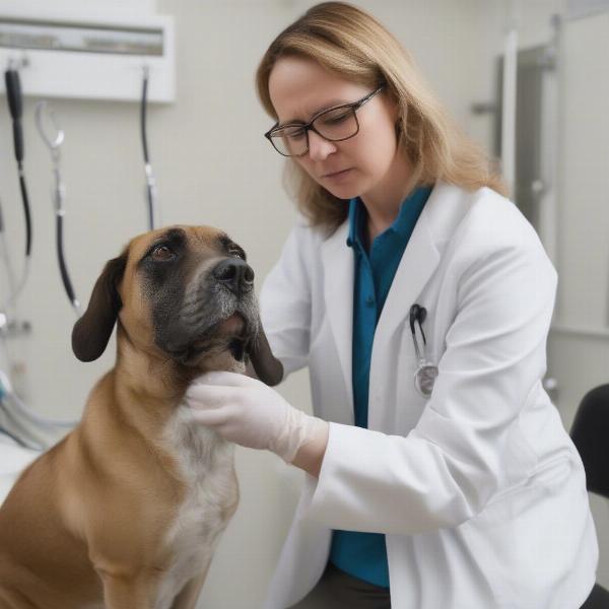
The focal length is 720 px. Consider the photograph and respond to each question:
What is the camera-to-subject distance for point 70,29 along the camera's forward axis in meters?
1.66

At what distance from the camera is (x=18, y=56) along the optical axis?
162 centimetres

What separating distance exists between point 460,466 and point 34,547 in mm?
635

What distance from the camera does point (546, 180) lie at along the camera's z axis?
202 cm

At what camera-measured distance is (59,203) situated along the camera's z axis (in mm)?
1622

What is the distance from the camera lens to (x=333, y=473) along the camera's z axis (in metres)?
0.99

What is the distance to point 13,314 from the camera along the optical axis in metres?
1.73

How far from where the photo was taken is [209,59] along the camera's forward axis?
1.85m

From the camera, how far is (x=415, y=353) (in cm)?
113

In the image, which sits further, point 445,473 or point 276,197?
point 276,197

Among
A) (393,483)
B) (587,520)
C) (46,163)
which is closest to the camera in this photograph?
(393,483)

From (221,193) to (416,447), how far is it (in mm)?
1102

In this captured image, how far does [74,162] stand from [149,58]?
1.02 ft

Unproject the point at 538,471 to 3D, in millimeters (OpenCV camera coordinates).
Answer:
(366, 261, 1123)

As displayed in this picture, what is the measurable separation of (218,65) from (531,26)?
893 millimetres

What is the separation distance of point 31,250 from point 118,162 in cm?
30

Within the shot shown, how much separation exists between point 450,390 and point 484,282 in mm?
169

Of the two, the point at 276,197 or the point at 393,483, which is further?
the point at 276,197

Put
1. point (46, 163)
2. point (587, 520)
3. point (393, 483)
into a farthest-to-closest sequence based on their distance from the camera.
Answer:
point (46, 163)
point (587, 520)
point (393, 483)

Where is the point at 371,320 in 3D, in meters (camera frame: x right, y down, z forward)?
(0.12, 0.03, 1.23)

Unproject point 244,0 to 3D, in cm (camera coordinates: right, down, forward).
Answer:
(-16, -79, 187)

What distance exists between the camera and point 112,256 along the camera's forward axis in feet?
5.90

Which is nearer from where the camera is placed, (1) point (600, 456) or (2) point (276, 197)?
(1) point (600, 456)
